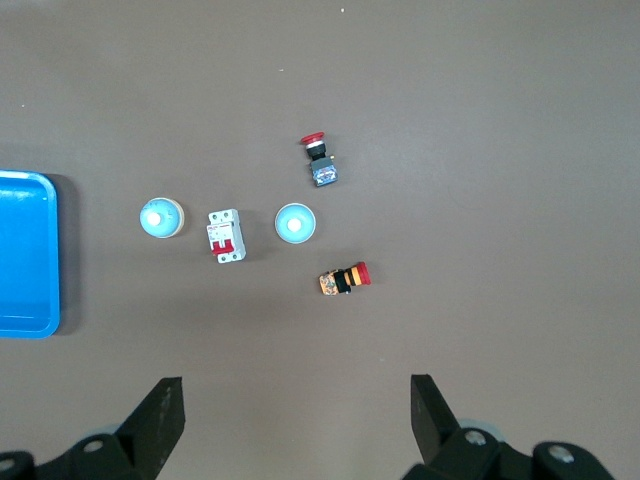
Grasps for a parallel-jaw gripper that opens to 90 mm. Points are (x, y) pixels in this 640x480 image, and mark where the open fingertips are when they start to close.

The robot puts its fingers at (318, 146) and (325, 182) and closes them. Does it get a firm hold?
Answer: No

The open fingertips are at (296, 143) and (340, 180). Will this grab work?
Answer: Yes

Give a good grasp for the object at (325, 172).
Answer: [[303, 165], [336, 155]]

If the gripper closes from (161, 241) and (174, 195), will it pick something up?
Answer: Yes

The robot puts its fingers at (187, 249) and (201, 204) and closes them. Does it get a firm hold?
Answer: No

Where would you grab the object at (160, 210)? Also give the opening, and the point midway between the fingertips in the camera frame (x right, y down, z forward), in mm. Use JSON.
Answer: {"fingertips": [[160, 192], [170, 242]], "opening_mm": 80, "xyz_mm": [-245, -38, 604]}

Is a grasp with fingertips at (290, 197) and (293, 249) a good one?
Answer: Yes

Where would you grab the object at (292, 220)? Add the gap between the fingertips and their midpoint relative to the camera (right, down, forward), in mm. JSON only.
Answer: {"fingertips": [[275, 207], [316, 238]], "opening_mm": 81, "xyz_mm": [-42, -29, 612]}

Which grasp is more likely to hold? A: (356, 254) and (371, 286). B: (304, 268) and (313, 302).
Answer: A

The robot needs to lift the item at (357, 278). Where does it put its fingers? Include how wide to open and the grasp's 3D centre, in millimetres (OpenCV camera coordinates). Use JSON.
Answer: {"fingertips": [[316, 281], [369, 264]], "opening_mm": 89, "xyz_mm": [33, 51, 625]}

